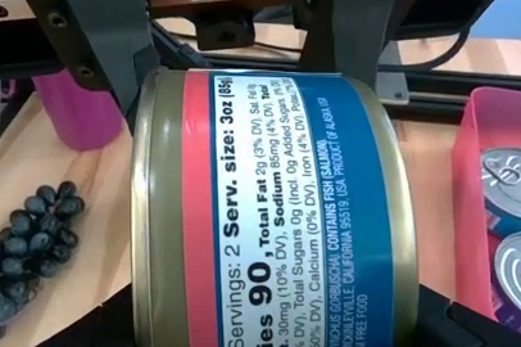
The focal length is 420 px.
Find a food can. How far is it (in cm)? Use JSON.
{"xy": [275, 239], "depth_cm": 6.6}
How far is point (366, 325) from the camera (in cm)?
6.8
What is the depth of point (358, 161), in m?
0.071
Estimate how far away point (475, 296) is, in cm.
28.9
